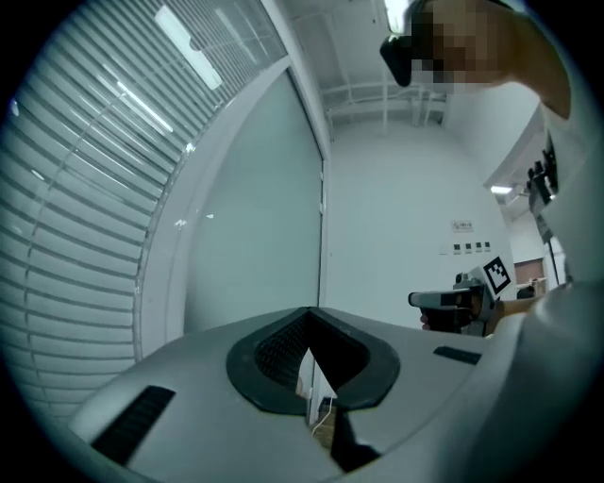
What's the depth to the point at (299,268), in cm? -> approximately 71.2 centimetres
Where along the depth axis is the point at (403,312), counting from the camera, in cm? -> approximately 92.3 centimetres
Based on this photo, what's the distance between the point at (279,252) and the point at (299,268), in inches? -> approximately 8.2 inches
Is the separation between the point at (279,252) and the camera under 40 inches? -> yep
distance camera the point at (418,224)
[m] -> approximately 1.100 metres
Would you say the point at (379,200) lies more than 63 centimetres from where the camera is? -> yep
